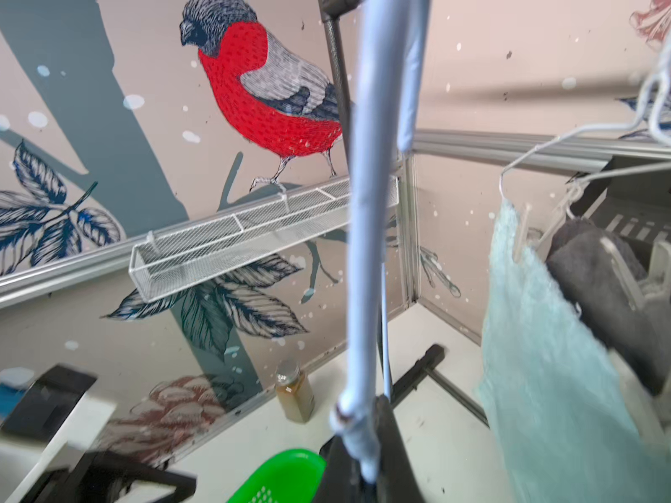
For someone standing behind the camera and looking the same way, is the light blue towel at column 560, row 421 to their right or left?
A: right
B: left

A

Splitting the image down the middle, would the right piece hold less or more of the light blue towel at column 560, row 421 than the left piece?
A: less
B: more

B

